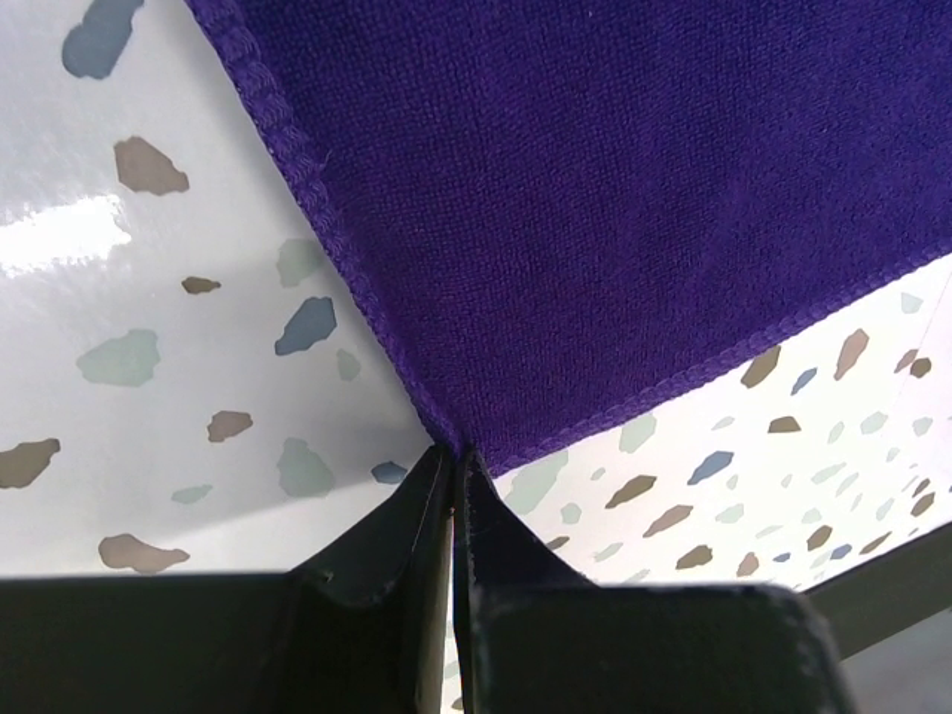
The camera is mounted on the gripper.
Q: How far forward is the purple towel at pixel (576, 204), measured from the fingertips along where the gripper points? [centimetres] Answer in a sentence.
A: The axial distance from the jaws to the purple towel is 3.0 cm.
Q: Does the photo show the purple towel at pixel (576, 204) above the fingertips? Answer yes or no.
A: Yes.
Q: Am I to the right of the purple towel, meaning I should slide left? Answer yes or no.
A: No.
